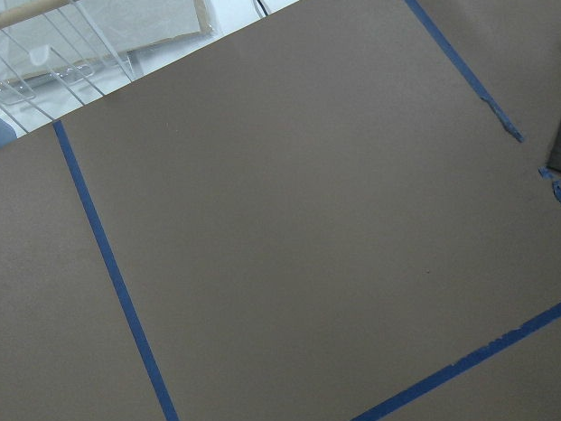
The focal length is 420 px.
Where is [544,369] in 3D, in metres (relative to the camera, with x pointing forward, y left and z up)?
(0.351, -0.221, -0.134)

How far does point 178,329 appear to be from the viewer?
0.385 m

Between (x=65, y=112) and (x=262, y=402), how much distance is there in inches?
16.81

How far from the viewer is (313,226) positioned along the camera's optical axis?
40.1cm

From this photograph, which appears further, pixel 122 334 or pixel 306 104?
pixel 306 104

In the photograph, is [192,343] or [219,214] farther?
[219,214]

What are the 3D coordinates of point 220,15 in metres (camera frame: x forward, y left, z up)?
(0.595, 0.084, 0.276)

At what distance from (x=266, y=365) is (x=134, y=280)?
149mm

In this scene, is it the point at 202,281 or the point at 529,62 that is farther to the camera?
the point at 529,62

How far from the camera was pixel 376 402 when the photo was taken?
0.355 metres

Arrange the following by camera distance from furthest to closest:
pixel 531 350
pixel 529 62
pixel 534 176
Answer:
pixel 529 62 → pixel 534 176 → pixel 531 350

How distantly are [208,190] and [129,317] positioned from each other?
14.2 cm

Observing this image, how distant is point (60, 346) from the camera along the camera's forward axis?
0.388 metres

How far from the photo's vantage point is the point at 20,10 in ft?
1.292

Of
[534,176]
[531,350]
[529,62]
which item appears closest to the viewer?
[531,350]

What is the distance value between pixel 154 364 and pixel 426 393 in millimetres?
238

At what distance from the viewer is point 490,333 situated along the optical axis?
0.362 metres

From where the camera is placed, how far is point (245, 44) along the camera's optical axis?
18.23 inches

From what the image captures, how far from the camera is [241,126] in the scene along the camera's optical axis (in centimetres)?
43.7

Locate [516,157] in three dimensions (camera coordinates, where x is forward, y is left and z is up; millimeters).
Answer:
(403, -226, 51)

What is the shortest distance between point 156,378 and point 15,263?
7.30 inches

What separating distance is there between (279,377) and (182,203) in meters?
0.188

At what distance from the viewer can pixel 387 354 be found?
14.35 inches
